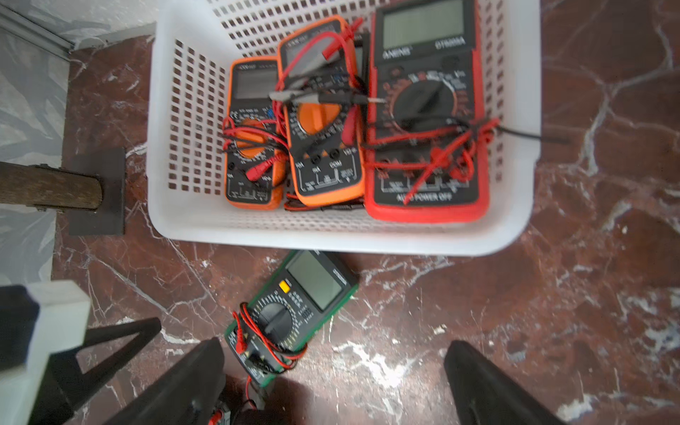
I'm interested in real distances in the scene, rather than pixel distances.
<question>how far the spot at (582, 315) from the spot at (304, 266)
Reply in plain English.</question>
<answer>It comes to 28.6 cm.</answer>
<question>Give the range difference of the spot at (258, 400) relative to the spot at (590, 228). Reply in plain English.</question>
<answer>9.5 cm.</answer>
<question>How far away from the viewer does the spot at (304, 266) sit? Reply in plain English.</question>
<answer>Somewhere near 28.9 cm.</answer>
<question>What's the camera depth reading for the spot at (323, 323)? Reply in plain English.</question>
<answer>I'd say 27.9 cm.</answer>
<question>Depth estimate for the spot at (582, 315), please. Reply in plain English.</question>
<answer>It's 23.4 cm away.</answer>
